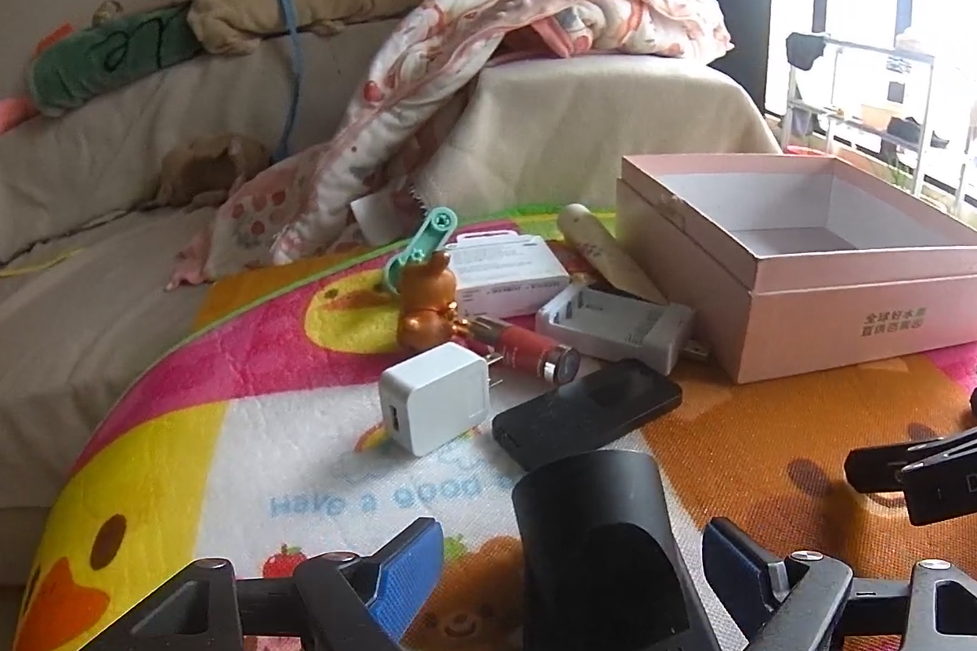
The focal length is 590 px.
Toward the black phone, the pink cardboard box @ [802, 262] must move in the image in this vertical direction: down.
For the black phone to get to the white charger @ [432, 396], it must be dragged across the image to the left.
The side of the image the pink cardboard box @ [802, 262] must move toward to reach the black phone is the left.
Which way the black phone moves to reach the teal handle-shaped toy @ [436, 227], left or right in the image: left.
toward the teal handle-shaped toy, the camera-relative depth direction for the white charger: farther
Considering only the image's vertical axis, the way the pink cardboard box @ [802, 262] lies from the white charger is up.
